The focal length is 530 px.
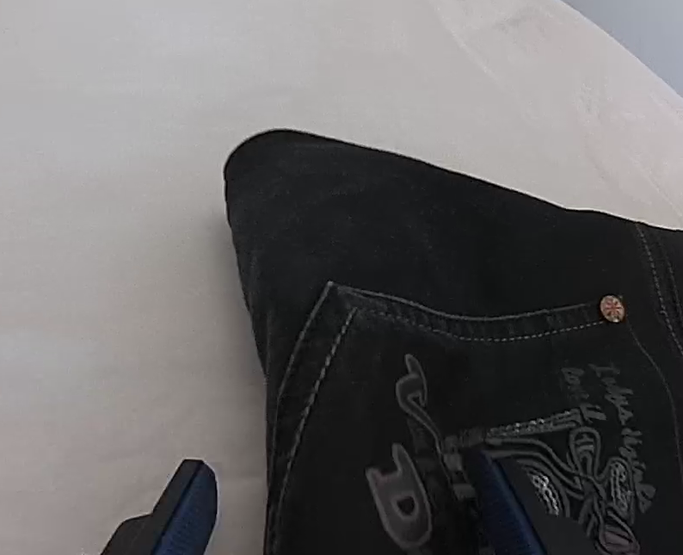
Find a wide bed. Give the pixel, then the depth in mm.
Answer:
[19,181], 210 mm

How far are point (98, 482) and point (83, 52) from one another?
0.967 feet

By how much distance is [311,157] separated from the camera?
0.184 metres

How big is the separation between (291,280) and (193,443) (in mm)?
57

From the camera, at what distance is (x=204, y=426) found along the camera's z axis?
15.0cm

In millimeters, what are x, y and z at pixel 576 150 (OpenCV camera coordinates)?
(160, -90, 330)

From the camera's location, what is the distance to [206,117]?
0.875 feet

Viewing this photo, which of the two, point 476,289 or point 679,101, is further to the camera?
point 679,101

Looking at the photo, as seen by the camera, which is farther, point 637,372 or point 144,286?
point 144,286

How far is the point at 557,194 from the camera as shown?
282 millimetres

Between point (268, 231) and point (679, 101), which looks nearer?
point (268, 231)

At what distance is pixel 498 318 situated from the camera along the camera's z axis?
0.150m

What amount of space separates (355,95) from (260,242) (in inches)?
7.61

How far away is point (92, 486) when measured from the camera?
0.427 ft

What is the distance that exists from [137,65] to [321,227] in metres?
0.226

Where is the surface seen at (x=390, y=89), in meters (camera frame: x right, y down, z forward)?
(0.032, -0.124, 0.329)

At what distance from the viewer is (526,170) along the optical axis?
0.292m

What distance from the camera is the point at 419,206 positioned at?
172 mm
